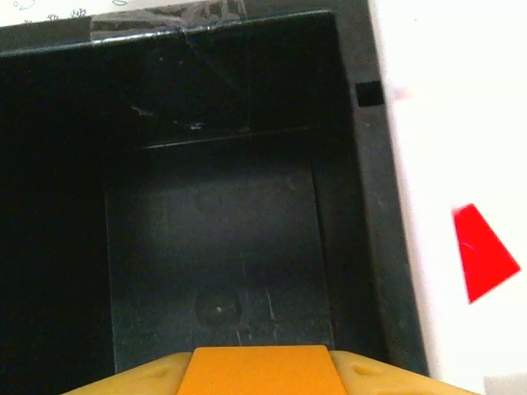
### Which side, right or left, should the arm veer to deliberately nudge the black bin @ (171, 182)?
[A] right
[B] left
B

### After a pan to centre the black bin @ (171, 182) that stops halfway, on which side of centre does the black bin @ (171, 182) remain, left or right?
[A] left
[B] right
A

